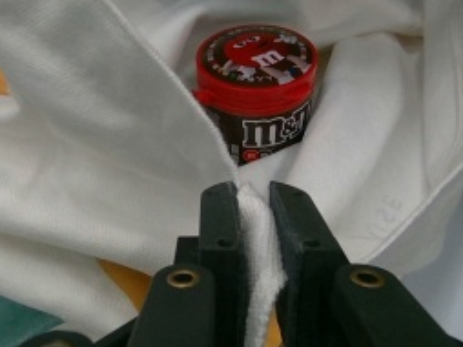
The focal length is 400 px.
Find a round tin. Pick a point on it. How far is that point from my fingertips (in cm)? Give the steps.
Where the fingertips would meet: at (245, 219), depth: about 11.4 cm
Round tin: at (256, 61), depth: about 19.8 cm
Forward = object depth - fingertip depth = 19.8 - 11.4 = 8.4 cm
Right of the fingertips: about 1.2 cm
Down from the fingertips: about -7.4 cm
Total distance = sqrt(forward^2 + right^2 + down^2) = sqrt(8.4^2 + 1.2^2 + (-7.4)^2) = 11.3 cm
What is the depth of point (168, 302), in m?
0.066
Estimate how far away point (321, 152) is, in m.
0.206
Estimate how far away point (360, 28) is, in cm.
26.0
